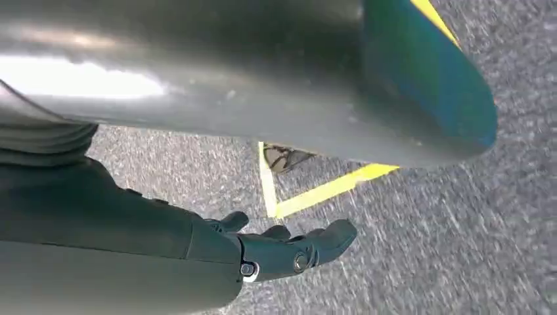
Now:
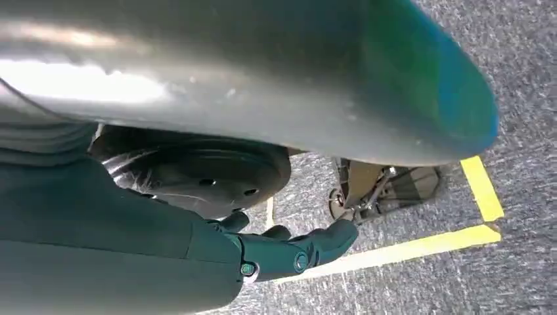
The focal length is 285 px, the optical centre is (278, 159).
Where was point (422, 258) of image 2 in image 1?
[338, 194]
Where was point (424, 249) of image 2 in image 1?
[340, 185]
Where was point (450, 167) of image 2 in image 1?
hidden
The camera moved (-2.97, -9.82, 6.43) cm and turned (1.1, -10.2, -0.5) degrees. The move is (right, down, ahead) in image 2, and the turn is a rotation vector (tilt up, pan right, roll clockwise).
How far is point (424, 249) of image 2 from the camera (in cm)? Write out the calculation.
Same point in image 1: (340, 185)
Lens distortion: small
Without the rotation = (340, 185) rotated by (-1.1, 10.2, 0.5) degrees = (396, 193)
Disparity in y = 193 - 249 = -56 px
Pixels from centre = 193 - 159 = 34 px
Depth = (focal length · move down - pixels from centre · move ahead) / disparity = (285 · (-9.82) - 34 · 6.43) / (-56) = (-2798.7 - 218.62) / (-56) = -3017.32 / (-56) = 53.9 cm
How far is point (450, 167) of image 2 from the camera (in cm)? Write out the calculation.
Same point in image 1: hidden, so can't triangulate
Depth by eye ≈ 54.7 cm
